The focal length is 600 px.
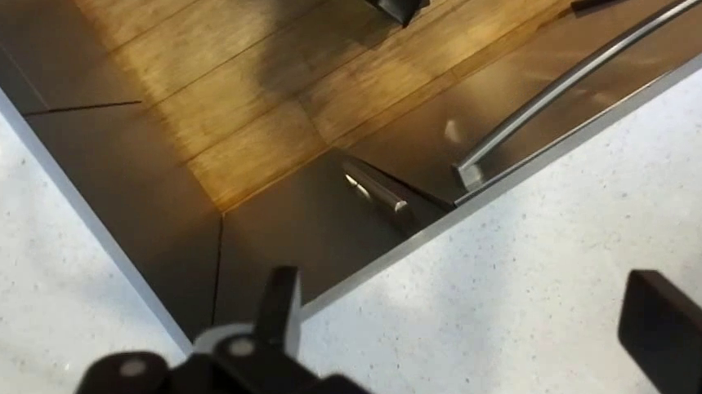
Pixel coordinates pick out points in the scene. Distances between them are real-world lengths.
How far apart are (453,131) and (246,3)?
25.46 inches

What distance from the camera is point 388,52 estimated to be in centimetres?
140.4

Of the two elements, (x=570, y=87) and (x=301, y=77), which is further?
(x=301, y=77)

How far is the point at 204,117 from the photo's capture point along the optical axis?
4.439 feet

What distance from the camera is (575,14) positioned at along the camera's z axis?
52.28 inches

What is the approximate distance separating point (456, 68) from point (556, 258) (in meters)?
0.968

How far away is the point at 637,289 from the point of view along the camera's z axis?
152 millimetres

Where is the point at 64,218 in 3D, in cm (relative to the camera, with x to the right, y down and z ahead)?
(-21.8, 1.6, 45.5)

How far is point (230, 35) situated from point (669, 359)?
130.2 cm

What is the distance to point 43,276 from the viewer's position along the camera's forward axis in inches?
18.07

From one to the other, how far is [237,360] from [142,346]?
16.25 inches

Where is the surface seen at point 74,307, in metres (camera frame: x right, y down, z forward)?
(-0.218, 0.087, 0.467)

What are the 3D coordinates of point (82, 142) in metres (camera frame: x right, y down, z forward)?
(-0.274, -0.055, 0.613)

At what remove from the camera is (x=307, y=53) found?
1.370 metres

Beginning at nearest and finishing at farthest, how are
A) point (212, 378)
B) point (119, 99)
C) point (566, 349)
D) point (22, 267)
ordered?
point (212, 378) < point (22, 267) < point (566, 349) < point (119, 99)

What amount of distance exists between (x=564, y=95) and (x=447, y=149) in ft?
0.621

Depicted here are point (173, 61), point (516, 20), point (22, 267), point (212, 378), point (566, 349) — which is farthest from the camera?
point (516, 20)

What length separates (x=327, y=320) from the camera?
513 mm

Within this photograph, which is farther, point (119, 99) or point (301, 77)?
point (301, 77)

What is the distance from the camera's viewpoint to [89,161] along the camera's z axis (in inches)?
22.98

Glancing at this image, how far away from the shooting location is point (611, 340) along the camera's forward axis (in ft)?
1.873

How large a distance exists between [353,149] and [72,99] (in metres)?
0.684
